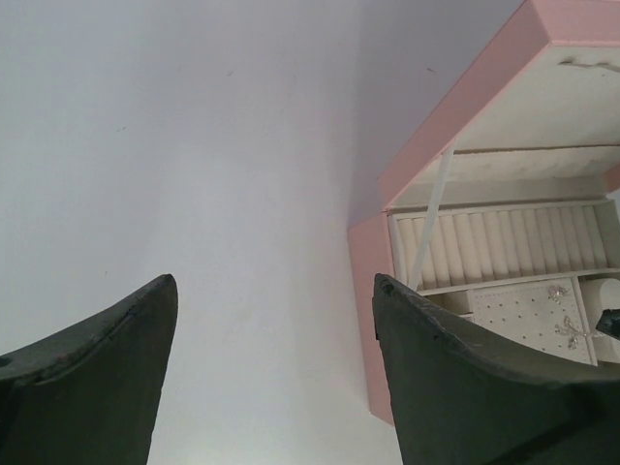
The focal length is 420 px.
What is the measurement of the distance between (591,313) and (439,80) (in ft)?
0.90

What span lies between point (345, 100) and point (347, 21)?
3.64 inches

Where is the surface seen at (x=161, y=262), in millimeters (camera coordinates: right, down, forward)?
(-129, 26, 351)

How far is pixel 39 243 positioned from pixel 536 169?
0.41 meters

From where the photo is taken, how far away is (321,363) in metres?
0.38

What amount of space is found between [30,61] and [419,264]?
1.241 ft

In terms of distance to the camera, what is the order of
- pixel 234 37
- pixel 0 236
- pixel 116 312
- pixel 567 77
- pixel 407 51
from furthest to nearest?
pixel 407 51 → pixel 234 37 → pixel 0 236 → pixel 567 77 → pixel 116 312

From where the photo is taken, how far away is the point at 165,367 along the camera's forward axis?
130mm

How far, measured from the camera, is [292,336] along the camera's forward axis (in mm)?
373

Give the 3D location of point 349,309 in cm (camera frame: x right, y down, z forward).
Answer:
(3.6, 7.2, 39.3)

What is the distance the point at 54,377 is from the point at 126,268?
0.30 m

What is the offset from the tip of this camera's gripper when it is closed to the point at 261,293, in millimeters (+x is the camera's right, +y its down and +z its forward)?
(-31, 36, 223)

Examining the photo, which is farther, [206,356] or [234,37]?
[234,37]

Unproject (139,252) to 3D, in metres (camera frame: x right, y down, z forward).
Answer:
(-0.147, 0.017, 0.347)

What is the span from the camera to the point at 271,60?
0.42 m

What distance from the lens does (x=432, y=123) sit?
26.5cm

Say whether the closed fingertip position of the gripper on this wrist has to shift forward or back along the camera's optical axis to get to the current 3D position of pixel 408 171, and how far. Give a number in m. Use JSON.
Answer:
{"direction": "forward", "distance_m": 0.150}

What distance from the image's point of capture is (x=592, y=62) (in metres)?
0.23

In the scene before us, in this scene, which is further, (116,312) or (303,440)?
(303,440)

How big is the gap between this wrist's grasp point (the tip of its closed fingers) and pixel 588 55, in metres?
0.20

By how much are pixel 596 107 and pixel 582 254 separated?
0.549ft

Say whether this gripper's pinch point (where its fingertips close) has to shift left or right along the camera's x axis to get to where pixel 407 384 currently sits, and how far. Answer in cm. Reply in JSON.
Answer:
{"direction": "right", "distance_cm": 3.9}

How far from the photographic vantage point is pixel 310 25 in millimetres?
437

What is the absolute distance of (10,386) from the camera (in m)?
0.05

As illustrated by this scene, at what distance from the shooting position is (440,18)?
1.601 feet

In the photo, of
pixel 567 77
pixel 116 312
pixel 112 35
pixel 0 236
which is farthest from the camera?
pixel 112 35
